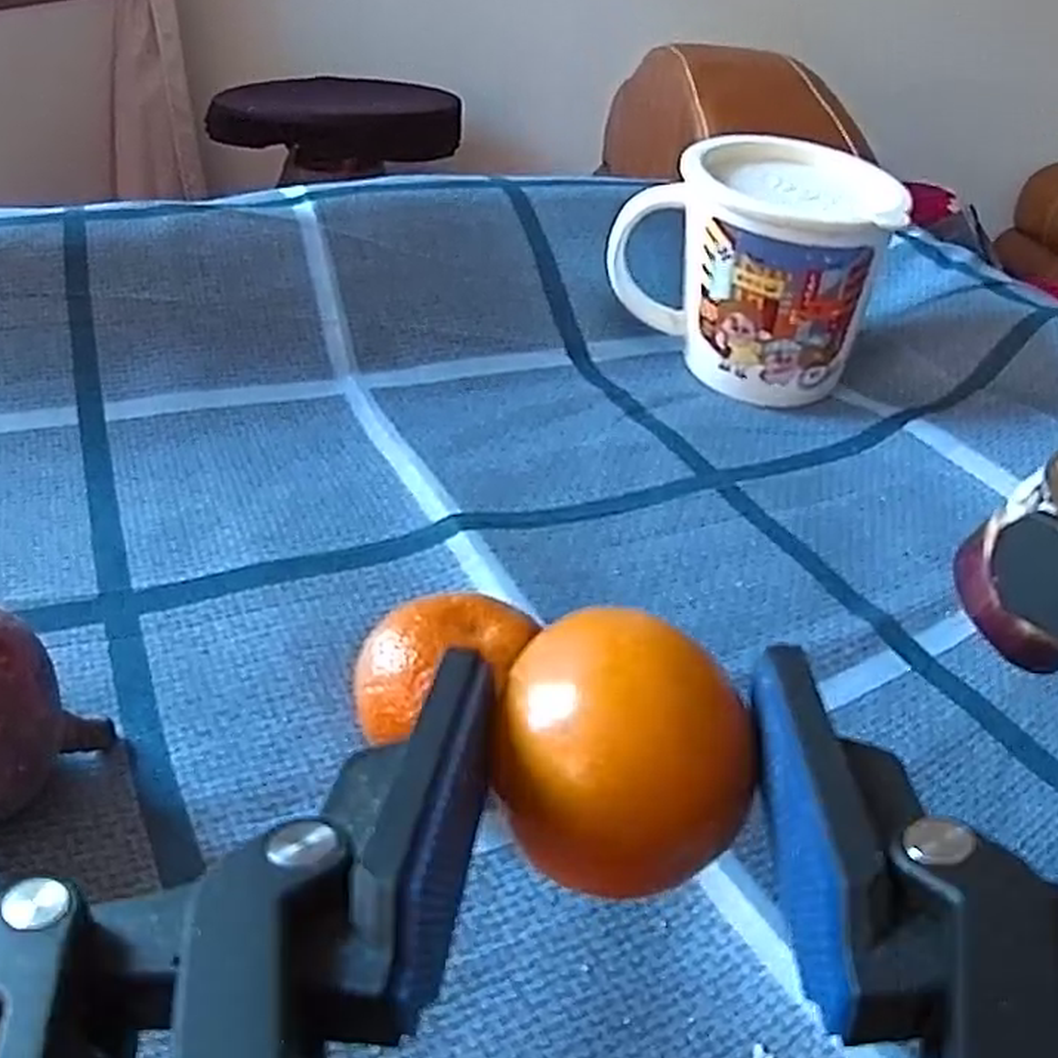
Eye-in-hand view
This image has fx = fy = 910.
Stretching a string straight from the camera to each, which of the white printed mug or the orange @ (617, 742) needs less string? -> the orange
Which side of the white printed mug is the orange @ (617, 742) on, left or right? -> left
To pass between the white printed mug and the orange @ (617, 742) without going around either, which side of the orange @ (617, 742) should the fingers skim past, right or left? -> right
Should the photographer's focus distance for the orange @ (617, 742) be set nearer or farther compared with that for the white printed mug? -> nearer
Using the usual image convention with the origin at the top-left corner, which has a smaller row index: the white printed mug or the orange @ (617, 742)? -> the white printed mug
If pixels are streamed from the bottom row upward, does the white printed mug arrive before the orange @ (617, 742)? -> no
